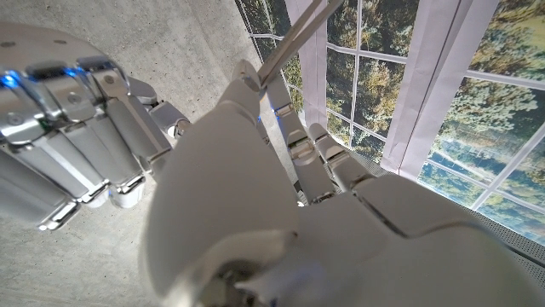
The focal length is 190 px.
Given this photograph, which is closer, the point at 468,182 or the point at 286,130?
the point at 286,130

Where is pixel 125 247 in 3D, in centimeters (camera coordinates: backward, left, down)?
(-96.0, 72.1, 41.7)

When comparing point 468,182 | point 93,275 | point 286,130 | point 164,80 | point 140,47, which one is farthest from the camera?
point 93,275

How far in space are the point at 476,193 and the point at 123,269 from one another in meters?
1.423

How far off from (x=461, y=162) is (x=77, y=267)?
142.7cm

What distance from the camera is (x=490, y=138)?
347 mm

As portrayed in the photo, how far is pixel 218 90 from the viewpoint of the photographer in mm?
939

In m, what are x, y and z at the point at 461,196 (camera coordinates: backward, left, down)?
(-0.439, -0.447, 0.082)

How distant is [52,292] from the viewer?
2.762 ft

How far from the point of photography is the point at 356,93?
54.0 centimetres

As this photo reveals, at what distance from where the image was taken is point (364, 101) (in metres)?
0.531

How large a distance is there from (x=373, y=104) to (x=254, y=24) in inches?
23.16

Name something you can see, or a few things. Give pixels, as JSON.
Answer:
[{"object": "metal blade", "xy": [293, 38]}]

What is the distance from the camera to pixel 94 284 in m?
0.936

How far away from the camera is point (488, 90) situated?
0.316 metres

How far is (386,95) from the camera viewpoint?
468mm

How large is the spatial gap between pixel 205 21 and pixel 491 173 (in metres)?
0.988

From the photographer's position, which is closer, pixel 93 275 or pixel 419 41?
pixel 419 41
